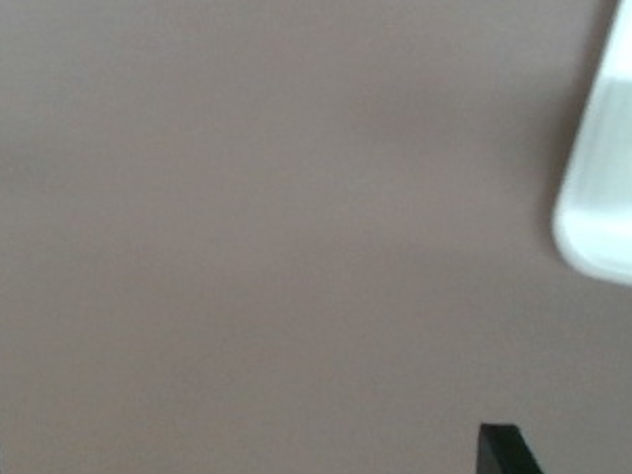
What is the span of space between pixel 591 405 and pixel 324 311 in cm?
16.8

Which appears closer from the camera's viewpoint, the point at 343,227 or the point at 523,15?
the point at 523,15

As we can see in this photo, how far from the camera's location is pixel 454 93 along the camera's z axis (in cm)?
43.6

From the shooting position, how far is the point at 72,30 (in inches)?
16.43

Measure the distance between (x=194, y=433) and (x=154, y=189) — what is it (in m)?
0.148

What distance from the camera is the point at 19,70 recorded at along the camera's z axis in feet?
1.385

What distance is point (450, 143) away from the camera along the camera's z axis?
44.3 cm

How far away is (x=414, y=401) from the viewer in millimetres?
486

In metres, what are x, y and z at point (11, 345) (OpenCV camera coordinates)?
(-0.174, 0.061, 0.466)

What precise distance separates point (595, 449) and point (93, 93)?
0.356 m

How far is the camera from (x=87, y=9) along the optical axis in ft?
1.361

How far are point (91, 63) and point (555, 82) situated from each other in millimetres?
249

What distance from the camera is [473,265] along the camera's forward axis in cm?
46.4

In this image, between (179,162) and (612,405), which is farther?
(612,405)

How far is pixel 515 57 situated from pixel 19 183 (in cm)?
27.7

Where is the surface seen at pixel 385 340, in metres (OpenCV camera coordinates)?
(0.039, 0.058, 0.475)

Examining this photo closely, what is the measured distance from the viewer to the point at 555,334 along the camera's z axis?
0.478m

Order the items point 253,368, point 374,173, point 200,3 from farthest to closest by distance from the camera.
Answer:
point 253,368, point 374,173, point 200,3

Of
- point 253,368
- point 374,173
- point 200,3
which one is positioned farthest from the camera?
point 253,368

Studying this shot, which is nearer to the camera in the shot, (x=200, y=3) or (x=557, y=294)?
(x=200, y=3)

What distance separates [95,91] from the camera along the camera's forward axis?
0.427 m

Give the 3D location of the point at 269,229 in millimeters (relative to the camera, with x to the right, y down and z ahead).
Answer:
(-26, -5, 453)

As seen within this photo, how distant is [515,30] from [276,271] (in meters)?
0.185
